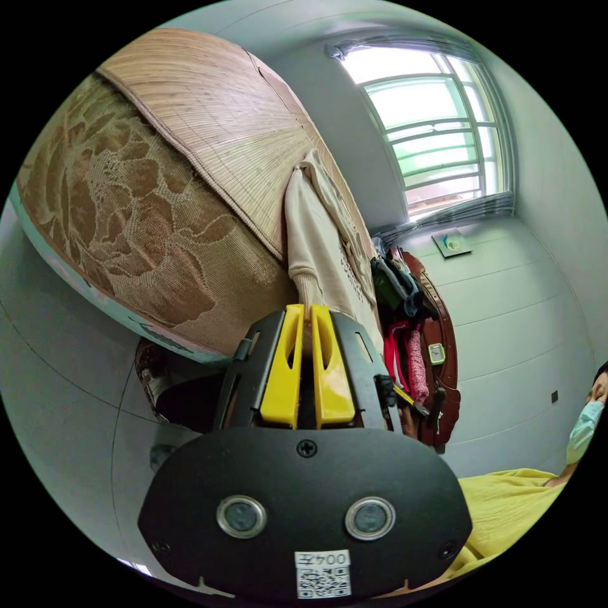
the point at x=258, y=407/the point at x=292, y=198 farther from lens = point at x=292, y=198
the point at x=284, y=170 z distance from camera (inches) = 11.6
less depth (the point at x=227, y=311 vs the point at x=392, y=227) = point at x=227, y=311
deeper object, the point at x=186, y=261 vs the point at x=414, y=391 = point at x=414, y=391
true distance the point at x=292, y=198 to the point at x=392, y=227 (inches) = 111.2
